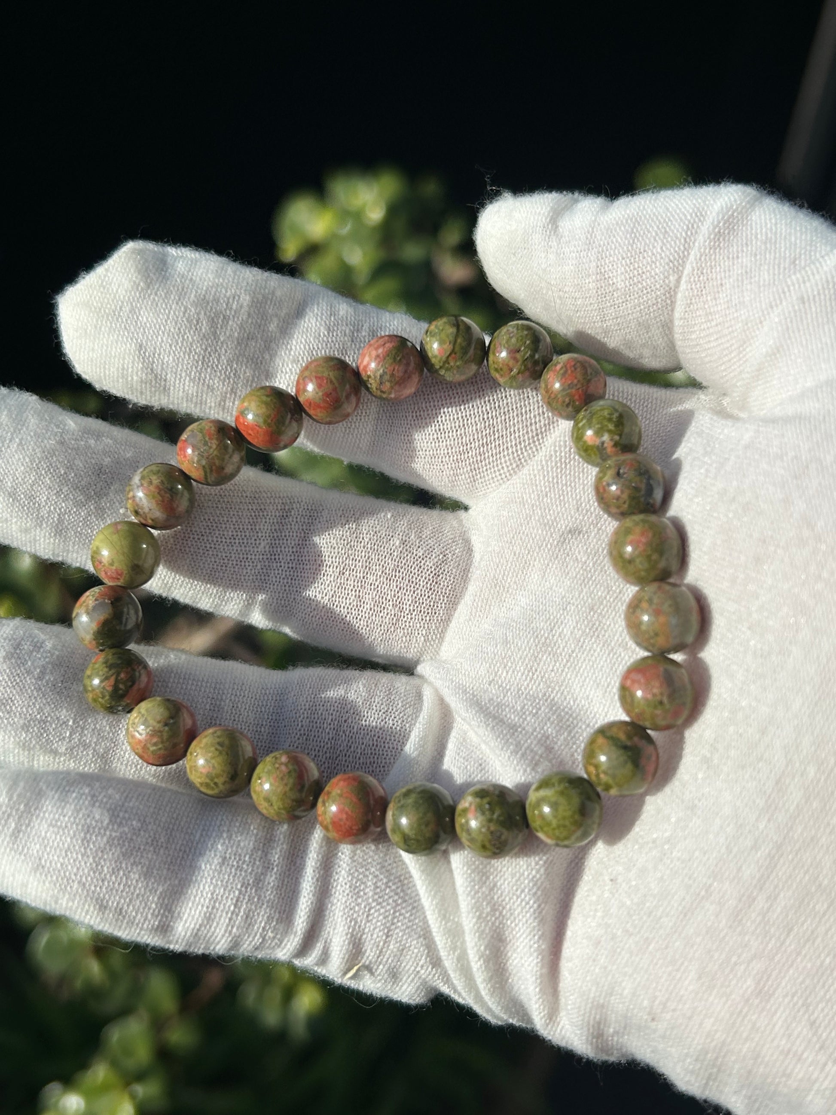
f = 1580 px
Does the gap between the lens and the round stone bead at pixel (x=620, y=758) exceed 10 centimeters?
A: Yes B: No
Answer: A
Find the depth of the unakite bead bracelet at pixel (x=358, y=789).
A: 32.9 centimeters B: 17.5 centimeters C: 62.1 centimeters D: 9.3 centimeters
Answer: B
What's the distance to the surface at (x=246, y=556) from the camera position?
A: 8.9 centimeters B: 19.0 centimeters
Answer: B
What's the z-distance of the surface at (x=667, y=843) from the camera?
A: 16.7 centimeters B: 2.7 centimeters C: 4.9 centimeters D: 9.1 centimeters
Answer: A
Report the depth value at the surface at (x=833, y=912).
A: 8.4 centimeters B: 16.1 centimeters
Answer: B
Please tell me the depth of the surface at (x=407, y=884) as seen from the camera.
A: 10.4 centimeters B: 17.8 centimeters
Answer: B
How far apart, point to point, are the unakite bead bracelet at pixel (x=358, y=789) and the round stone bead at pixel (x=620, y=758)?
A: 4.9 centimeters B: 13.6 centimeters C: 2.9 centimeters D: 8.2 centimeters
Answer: C
